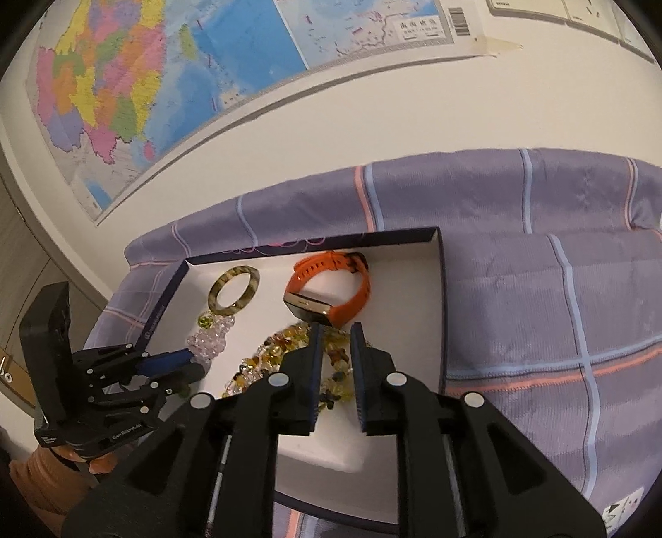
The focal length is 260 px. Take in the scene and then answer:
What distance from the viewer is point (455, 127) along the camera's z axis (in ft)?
0.633

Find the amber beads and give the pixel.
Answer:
[289, 343]

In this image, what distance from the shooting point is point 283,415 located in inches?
2.59

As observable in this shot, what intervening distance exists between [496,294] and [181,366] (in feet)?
0.864

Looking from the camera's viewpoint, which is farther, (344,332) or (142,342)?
(142,342)

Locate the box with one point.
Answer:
(439,299)

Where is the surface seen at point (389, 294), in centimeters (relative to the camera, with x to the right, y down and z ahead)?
(4.1, 2.1, 18.3)

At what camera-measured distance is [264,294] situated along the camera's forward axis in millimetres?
232

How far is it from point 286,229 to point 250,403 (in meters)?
0.261

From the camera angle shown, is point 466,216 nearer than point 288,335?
No

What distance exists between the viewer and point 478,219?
0.714 feet

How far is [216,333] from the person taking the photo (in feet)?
0.720

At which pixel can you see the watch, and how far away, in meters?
[331, 289], 0.205 meters

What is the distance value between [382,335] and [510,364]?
8.8 centimetres

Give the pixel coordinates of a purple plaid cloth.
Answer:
(538, 289)

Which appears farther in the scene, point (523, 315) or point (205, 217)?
point (205, 217)

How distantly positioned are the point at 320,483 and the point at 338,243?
0.176 m

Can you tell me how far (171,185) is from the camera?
335mm

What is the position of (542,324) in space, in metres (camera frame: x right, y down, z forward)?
(0.134, 0.037, 0.119)

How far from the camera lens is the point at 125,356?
0.165 m

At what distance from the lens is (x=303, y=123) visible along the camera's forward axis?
9.07 inches

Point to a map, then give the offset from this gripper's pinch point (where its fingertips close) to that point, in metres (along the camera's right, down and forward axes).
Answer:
(165, 83), offset (-0.207, -0.261, 0.068)
